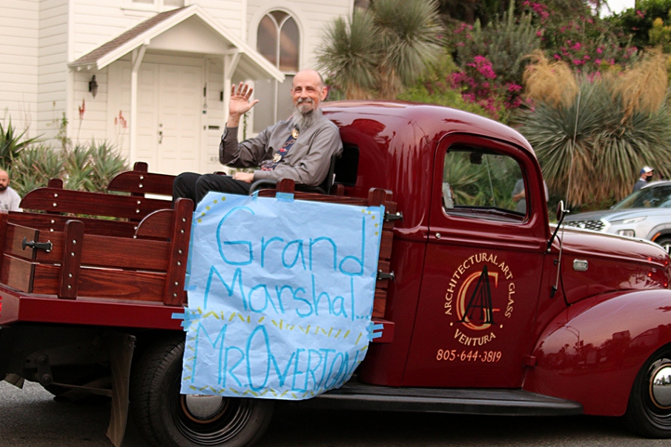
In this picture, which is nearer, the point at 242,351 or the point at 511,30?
the point at 242,351

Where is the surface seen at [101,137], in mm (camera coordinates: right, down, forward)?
(-4530, -1663, 16474)

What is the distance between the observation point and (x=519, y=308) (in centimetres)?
541

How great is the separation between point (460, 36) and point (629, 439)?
19.6 m

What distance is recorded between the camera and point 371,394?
15.9 feet

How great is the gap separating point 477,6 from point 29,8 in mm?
15894

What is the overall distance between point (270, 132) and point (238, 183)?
0.79 metres

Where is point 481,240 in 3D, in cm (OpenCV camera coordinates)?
(89, 10, 521)

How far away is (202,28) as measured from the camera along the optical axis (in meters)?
16.5

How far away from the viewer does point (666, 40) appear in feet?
84.1

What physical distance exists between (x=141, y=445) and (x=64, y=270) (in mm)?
1341

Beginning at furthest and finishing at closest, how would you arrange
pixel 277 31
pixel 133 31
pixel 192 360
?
pixel 277 31
pixel 133 31
pixel 192 360

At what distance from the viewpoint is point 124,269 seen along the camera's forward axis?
427cm

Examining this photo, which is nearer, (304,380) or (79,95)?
(304,380)

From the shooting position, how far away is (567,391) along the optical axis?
5.32m

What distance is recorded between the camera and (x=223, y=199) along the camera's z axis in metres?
4.47

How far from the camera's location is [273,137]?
5.51 m

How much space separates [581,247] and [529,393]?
109 centimetres

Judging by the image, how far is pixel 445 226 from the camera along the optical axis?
511 cm

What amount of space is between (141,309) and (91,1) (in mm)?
13172

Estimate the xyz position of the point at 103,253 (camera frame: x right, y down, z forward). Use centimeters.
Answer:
(-114, 15, 420)

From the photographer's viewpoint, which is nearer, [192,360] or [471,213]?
[192,360]

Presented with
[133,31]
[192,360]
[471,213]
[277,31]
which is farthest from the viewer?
[277,31]
